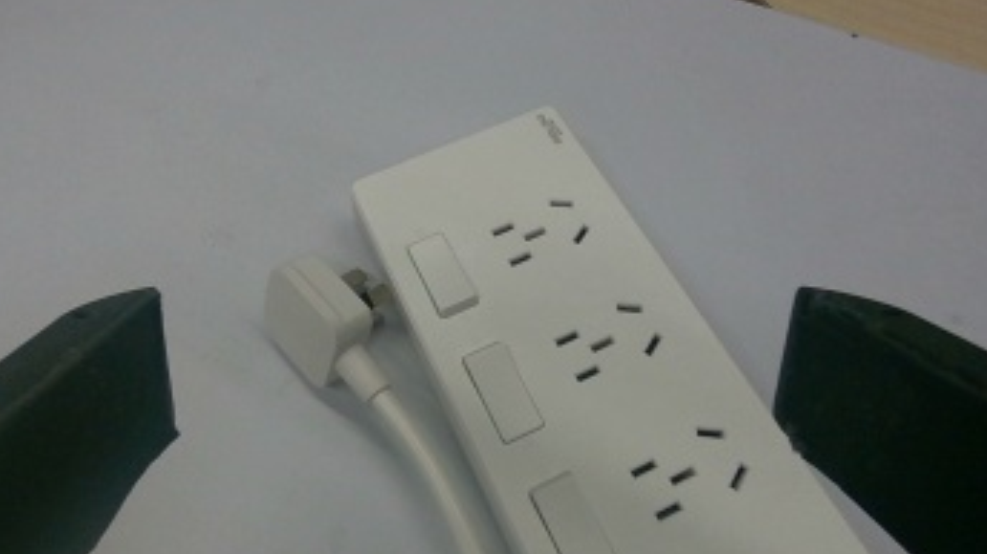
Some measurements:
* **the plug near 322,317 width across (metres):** 0.038
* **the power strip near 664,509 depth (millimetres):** 174
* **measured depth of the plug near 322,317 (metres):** 0.192
